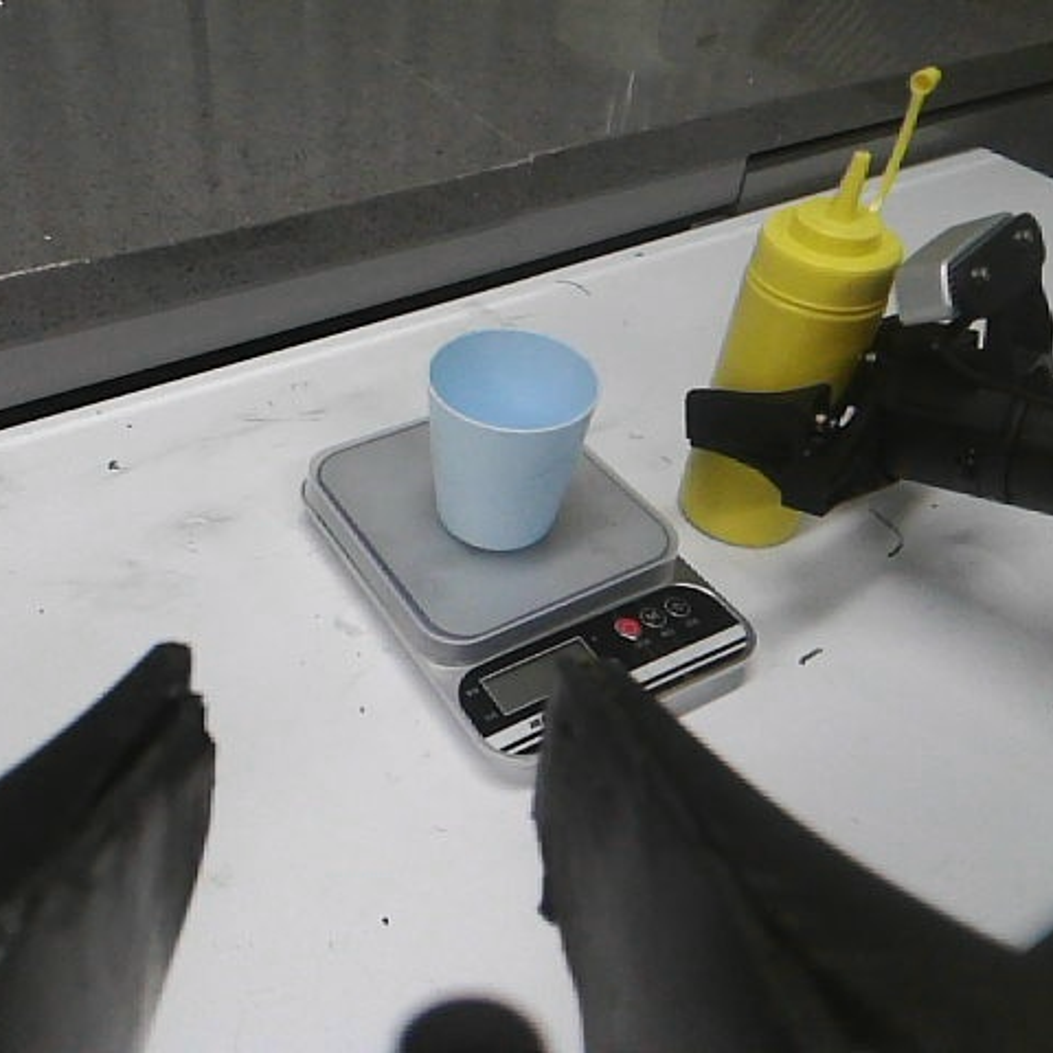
To approach the cup from the side facing the bottle at column 812, row 301, do I come in from the left or right, in the camera view?
right

If the bottle at column 812, row 301 were nudged slightly to the left from the camera's view, would the bottle at column 812, row 301 and the cup end up further apart or closer together?
closer together

